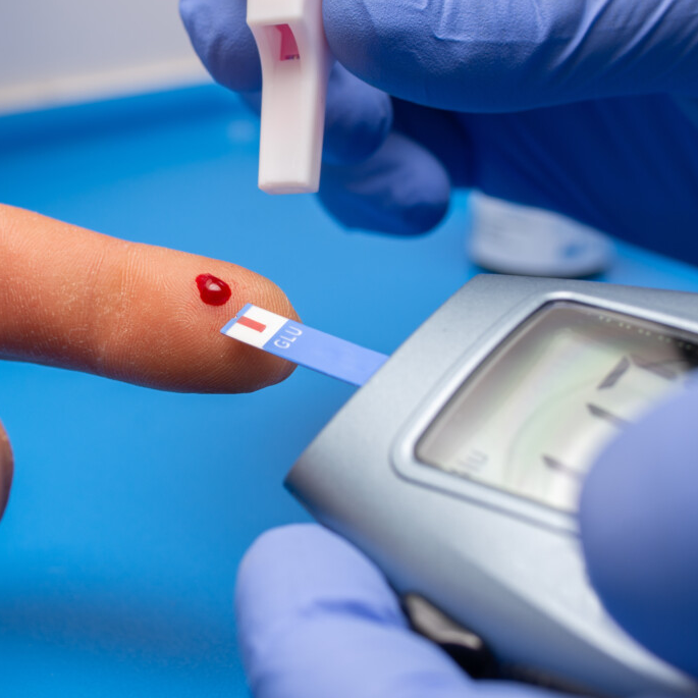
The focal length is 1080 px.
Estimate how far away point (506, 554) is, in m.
0.099
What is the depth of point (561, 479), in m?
0.103
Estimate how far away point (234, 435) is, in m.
0.166
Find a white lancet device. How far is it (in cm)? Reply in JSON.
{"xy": [290, 36], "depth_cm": 14.0}
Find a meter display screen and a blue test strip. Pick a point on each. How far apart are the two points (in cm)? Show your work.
Meter display screen: at (559, 397), depth ≈ 11.1 cm
Blue test strip: at (303, 344), depth ≈ 13.1 cm
Gap in the image plane ≈ 2.5 cm
Depth gap = 13.1 - 11.1 = 2.0 cm
Distance = √(gap in the image plane² + depth gap²) = √(2.5² + 2.0²) = 3.2 cm
